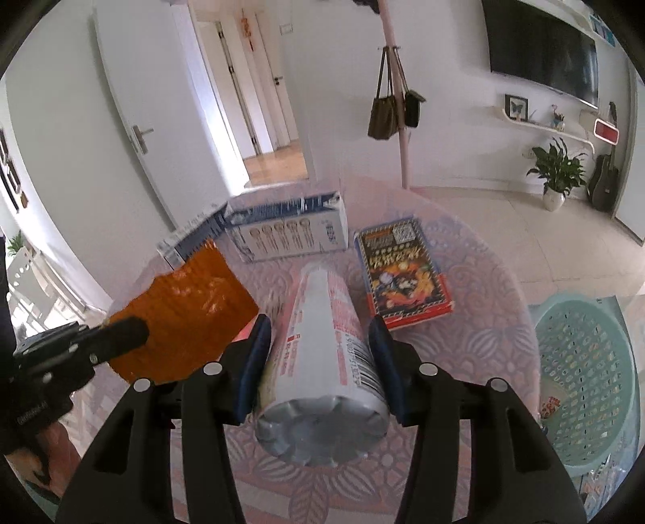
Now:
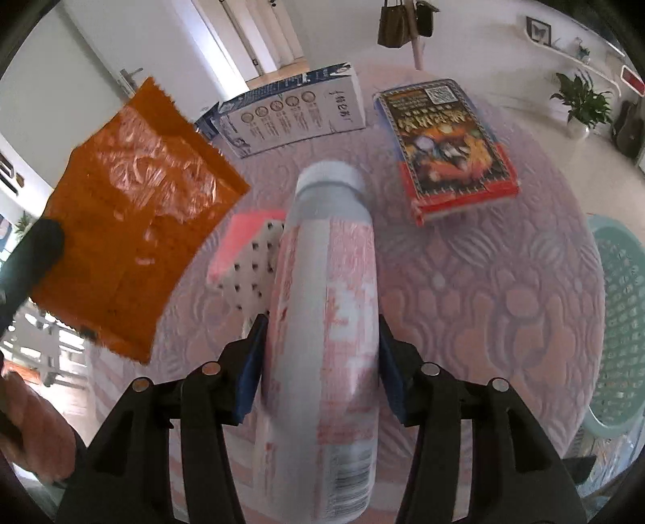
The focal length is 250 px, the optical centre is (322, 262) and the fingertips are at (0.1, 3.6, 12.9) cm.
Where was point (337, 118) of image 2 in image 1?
[326, 241]
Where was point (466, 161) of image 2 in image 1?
[413, 291]
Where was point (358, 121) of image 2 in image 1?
[342, 243]
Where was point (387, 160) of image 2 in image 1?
[360, 281]
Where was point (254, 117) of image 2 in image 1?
[260, 233]
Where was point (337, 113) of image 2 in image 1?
[326, 237]
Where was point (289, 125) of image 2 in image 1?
[287, 243]
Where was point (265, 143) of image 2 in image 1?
[267, 254]
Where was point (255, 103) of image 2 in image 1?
[262, 221]
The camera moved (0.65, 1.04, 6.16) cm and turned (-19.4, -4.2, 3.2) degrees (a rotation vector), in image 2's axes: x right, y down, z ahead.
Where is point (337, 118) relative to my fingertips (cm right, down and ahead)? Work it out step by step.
In image 1: (326, 241)
Lens distortion: too large to triangulate
Depth ≈ 18.5 cm
Right of the camera ≈ 1.3 cm
Down from the camera ≈ -12.1 cm
Offset = (right, down, depth) - fingertips = (1.3, -12.1, 18.5) - (0.1, 3.6, 12.9) = (1.2, -15.7, 5.6) cm
Would the fingertips close on that exact spot? no
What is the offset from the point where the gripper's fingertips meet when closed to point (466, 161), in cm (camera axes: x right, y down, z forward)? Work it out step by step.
In image 1: (413, 291)
Lens distortion: too large to triangulate
Depth ≈ 10.2 cm
Right of the camera ≈ 7.2 cm
Down from the camera ≈ -5.1 cm
Offset = (right, down, depth) - fingertips = (7.2, -5.1, 10.2) - (0.1, 3.6, 12.9) = (7.1, -8.7, -2.7) cm
Would the fingertips close on that exact spot? no
